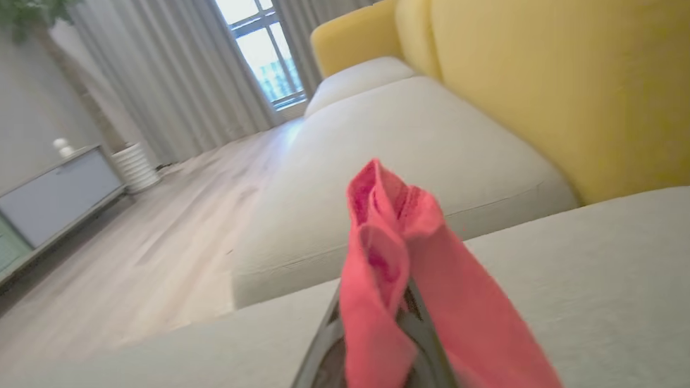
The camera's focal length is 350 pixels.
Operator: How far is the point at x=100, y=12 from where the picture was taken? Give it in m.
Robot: The range from the camera to the point at x=100, y=12 is 3.34m.
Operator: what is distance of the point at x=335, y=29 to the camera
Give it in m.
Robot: Looking through the camera, the point at x=335, y=29 is about 2.53m away.
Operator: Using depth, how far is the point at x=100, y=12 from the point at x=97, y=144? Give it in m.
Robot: The Euclidean distance from the point at x=100, y=12 to the point at x=97, y=144 measures 1.41m.
